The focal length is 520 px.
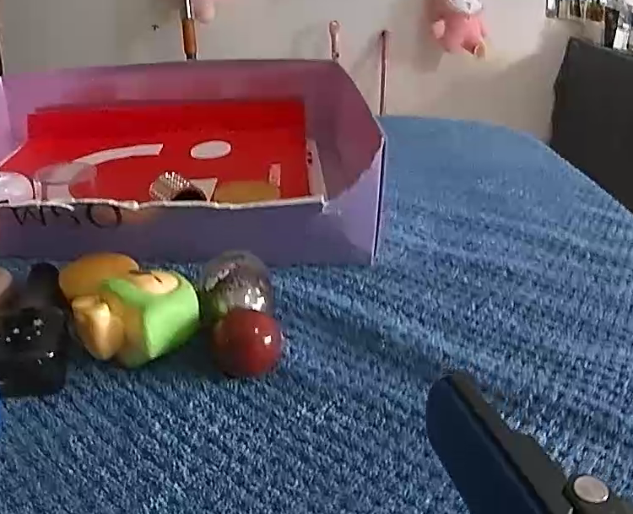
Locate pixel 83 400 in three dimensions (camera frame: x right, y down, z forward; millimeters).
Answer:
(-83, 54, 170)

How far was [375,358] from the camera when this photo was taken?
20.3cm

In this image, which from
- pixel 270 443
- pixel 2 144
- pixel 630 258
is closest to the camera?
pixel 270 443

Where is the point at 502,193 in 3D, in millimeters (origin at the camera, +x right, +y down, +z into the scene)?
(137, -44, 359)

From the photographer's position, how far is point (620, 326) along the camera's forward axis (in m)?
0.22

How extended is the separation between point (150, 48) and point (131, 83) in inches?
44.26

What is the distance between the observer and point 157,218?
234 mm

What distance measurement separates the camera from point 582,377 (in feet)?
0.63

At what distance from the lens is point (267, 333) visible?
185 mm

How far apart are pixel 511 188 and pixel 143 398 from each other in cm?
30.0

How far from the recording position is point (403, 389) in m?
0.19

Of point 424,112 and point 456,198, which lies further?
point 424,112

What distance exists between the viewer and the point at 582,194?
1.212 feet

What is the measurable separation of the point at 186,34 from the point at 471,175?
1.10m

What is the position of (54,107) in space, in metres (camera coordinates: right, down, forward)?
(-0.232, -0.135, 0.408)

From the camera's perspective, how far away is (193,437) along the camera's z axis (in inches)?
6.39

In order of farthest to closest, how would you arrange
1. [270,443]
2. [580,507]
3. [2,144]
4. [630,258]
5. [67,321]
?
[2,144]
[630,258]
[67,321]
[270,443]
[580,507]

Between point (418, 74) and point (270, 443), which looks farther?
point (418, 74)

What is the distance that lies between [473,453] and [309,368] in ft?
0.36

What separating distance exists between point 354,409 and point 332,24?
4.531 feet

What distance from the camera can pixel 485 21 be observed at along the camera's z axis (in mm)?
1398

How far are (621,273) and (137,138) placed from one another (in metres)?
0.38

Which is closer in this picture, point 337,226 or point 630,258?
point 337,226
